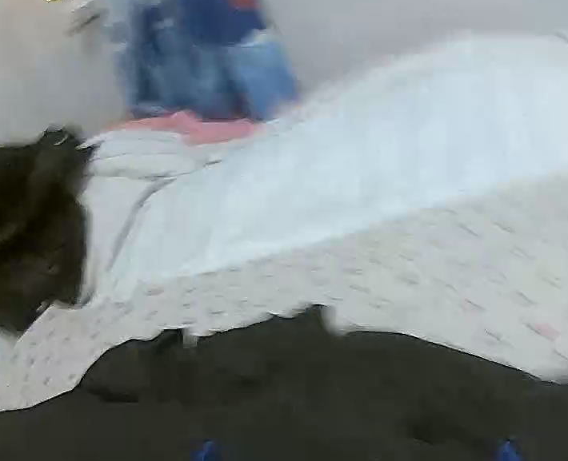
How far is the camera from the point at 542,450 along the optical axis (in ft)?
0.623

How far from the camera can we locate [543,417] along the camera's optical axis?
8.13 inches

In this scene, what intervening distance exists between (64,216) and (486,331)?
0.682 metres

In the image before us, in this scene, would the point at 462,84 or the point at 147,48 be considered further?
the point at 147,48

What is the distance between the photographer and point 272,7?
950mm

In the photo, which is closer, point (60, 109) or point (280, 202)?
point (280, 202)

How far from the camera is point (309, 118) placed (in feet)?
2.665

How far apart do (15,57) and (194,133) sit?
0.706 m

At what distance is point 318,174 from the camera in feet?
2.104

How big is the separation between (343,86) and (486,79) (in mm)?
292

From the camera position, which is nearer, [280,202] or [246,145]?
[280,202]

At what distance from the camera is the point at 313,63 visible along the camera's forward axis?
98.4 centimetres

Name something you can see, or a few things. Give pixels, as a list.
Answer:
- jacket (356, 438)

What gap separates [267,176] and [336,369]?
45.4 cm

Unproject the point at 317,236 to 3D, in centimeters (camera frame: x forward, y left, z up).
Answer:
(55.4, -3.7, -0.6)

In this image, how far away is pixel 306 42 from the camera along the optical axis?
38.10 inches

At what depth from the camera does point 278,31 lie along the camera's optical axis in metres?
0.969

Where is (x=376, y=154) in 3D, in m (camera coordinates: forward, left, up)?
(0.611, -0.114, 0.098)
